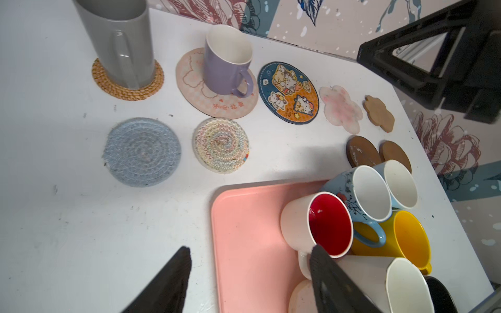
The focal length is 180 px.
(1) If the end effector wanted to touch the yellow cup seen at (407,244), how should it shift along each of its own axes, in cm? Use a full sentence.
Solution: Move the gripper 27.0 cm right, 17.7 cm down and 13.8 cm forward.
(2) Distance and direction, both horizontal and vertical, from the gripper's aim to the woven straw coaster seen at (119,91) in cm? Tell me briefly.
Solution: Just 21.9 cm left and 4.0 cm up.
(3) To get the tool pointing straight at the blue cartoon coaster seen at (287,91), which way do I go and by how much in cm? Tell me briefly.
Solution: 9.9 cm right and 1.5 cm up, then it's aligned.
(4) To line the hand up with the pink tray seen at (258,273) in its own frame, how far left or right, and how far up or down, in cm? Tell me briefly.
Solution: Go 1.4 cm right and 19.1 cm down.
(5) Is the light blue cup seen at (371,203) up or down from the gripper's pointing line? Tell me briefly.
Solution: You'd move down.
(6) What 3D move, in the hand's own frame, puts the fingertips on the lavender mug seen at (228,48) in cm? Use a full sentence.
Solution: Move the gripper 4.2 cm left, 10.4 cm up and 34.6 cm forward.
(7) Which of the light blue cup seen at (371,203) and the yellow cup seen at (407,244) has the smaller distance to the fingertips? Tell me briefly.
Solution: The closer one is the light blue cup.
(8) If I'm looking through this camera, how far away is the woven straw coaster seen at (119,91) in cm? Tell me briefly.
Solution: Somewhere near 29.5 cm.
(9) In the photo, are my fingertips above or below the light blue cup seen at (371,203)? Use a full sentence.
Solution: The fingertips appear below the light blue cup seen at (371,203) in the photo.
